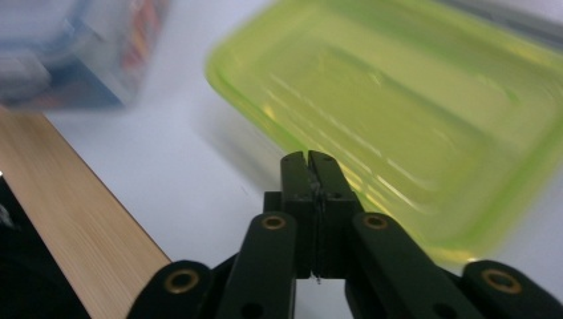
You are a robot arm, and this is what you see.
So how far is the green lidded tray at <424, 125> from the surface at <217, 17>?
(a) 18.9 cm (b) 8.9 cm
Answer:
a
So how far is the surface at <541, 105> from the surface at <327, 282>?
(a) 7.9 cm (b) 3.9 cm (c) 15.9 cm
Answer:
c
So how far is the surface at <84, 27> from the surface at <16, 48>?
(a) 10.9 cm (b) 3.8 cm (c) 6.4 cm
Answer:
b
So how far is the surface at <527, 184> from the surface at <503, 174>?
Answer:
1.1 cm
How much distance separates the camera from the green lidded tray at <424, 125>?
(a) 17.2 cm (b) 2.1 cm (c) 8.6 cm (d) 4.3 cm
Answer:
a
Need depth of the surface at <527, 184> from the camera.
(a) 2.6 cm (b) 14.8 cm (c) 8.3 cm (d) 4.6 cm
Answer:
b
